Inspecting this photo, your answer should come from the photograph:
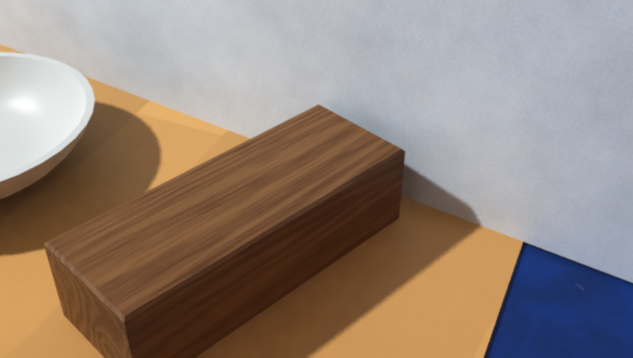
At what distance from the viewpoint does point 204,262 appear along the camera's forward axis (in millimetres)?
198

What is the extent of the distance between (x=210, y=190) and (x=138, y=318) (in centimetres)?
5.0

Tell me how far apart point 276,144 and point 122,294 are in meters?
0.08

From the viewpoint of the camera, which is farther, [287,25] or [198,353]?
[287,25]

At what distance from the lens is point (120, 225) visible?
0.21 m

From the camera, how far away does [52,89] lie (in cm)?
29.9

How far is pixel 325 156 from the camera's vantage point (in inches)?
9.33

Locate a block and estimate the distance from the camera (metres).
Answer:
(226, 237), 0.206 metres

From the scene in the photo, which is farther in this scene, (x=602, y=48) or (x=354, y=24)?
(x=354, y=24)

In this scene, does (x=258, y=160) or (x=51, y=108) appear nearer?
(x=258, y=160)

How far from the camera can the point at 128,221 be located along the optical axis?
8.31 inches

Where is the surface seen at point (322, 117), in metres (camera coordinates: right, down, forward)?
(0.002, -0.021, 0.255)

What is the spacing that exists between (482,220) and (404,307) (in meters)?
0.05

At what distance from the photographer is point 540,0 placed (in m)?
0.20

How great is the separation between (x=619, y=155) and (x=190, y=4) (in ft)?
0.52

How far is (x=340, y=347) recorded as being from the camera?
0.21 metres

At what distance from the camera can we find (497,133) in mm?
234

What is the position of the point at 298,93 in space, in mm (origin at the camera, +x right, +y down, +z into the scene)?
(-7, -31, 271)
